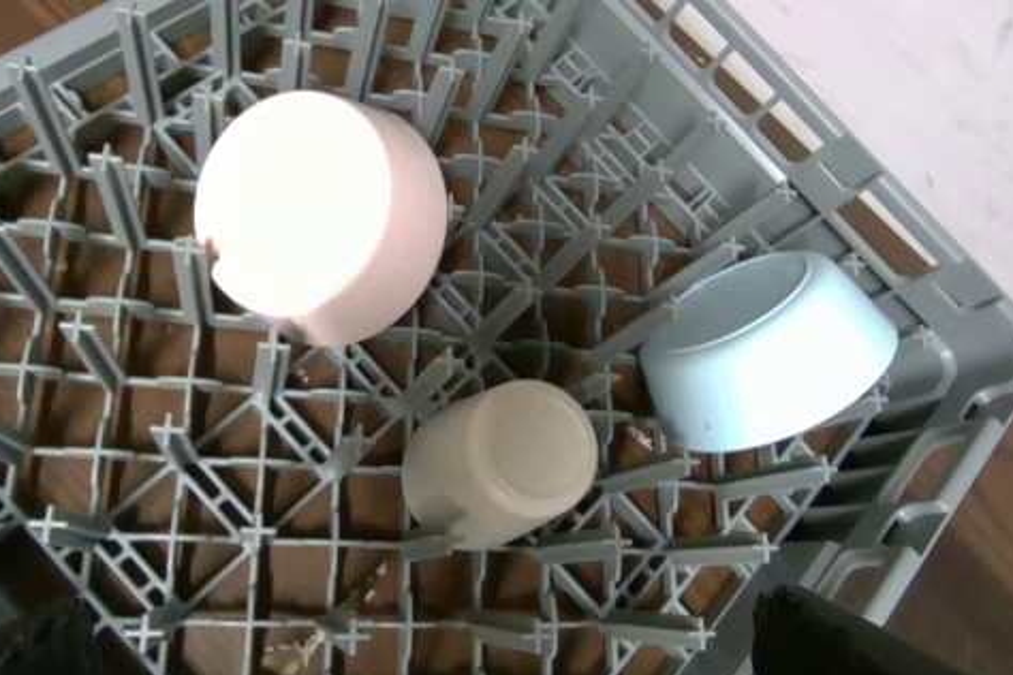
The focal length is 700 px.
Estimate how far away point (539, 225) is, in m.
0.421
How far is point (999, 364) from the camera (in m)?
0.377
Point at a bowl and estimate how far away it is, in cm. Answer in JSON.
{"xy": [774, 349], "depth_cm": 29.9}
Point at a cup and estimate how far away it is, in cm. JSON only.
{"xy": [321, 195], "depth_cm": 28.9}
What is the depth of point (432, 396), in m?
0.368
